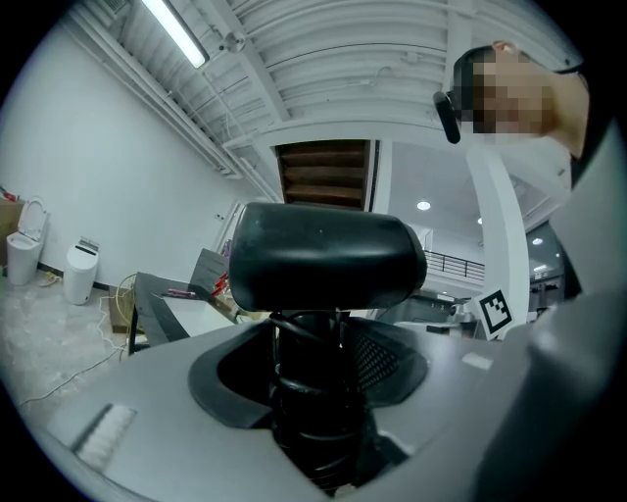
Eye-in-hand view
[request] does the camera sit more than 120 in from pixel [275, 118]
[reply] Nope.
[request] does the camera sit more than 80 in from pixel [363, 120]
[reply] Nope.
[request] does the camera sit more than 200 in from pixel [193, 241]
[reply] Nope.
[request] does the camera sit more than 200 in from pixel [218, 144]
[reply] Nope.
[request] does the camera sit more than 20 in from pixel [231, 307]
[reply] Yep.
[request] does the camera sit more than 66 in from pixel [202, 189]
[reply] Yep.
